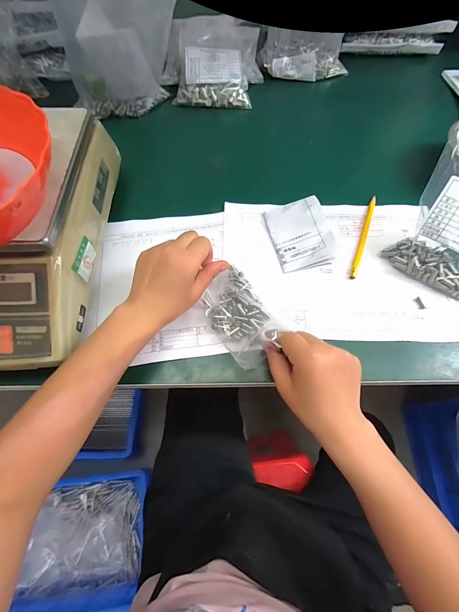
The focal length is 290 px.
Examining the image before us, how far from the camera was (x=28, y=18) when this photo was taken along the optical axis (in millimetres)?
483

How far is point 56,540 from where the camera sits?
749 millimetres

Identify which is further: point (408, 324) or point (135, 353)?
point (408, 324)

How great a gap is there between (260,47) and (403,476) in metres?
0.703

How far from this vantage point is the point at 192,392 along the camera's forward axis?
0.530m

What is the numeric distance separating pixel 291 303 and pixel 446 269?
0.637ft

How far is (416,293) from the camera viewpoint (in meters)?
0.357

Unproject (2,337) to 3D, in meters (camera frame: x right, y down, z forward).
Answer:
(-0.226, 0.032, 0.283)

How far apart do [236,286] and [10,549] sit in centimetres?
30.3

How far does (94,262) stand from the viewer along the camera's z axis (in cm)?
34.3

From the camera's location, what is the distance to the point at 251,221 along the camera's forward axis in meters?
0.408

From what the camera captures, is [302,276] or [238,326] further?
[302,276]

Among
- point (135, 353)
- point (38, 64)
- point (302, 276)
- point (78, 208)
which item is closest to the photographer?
point (135, 353)

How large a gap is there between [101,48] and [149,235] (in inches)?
10.91

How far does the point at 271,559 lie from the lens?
297 millimetres

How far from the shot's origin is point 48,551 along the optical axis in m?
0.734

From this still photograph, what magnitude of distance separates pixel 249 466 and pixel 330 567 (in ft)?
0.678

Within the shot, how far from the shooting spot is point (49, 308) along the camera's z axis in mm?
284

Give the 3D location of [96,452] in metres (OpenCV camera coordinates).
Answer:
(-0.379, 0.418, 0.812)

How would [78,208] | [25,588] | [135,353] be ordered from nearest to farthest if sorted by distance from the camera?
1. [135,353]
2. [78,208]
3. [25,588]

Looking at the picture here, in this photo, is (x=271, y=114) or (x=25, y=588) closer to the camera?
(x=271, y=114)

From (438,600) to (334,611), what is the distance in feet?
0.410

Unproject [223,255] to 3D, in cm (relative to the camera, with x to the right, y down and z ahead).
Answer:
(-0.8, -7.0, 39.0)
